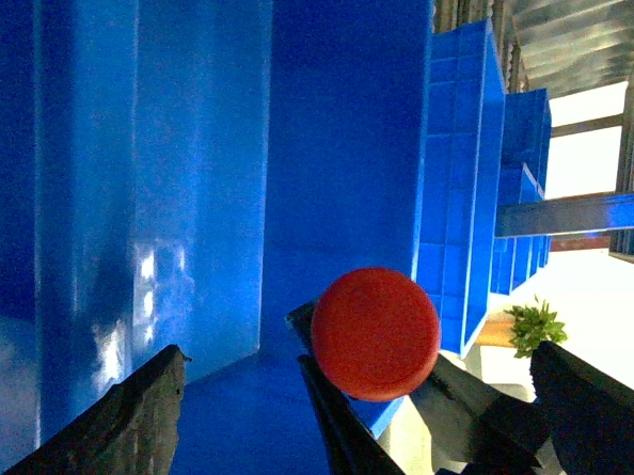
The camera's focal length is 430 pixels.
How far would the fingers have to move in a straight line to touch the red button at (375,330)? approx 1.4 centimeters
